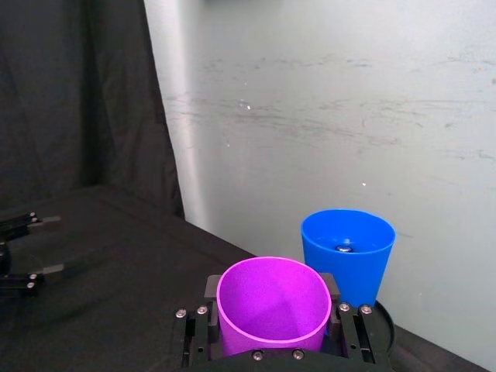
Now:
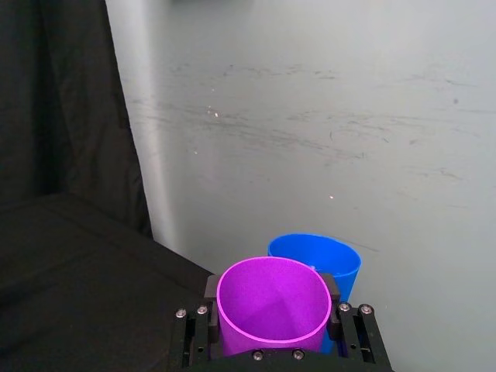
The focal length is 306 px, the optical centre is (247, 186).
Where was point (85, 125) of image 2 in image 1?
[125, 121]
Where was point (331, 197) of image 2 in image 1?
[363, 183]
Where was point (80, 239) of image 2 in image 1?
[127, 224]
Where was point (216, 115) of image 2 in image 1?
[248, 107]
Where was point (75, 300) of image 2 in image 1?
[127, 274]
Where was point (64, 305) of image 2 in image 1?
[118, 278]
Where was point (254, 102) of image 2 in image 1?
[286, 93]
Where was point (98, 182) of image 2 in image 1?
[137, 175]
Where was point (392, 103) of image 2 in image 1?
[426, 87]
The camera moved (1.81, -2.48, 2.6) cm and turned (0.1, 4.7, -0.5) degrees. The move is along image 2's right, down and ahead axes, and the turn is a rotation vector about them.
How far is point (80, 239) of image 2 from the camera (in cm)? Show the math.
Same point in image 1: (127, 224)
Lens distortion: small
With the camera's turn undone = (127, 224) rotated by (-0.1, -4.7, 0.5) degrees = (97, 225)
Shift in x = 97 - 80 = 17 px
Pixels from centre = 97 - 247 = -150 px
Depth = (focal length * move right - pixels from centre * move ahead) / shift = (306 * 1.81 - (-150) * 2.6) / 17 = (553.86 - (-390)) / 17 = 943.86 / 17 = 55.5 cm
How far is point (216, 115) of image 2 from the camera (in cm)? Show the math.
Same point in image 1: (248, 107)
Lens distortion: small
With the camera's turn undone = (248, 107) rotated by (-0.1, -4.7, 0.5) degrees = (224, 107)
Shift in x = 224 - 216 = 8 px, too small to triangulate
Estimated depth ~ 75.8 cm
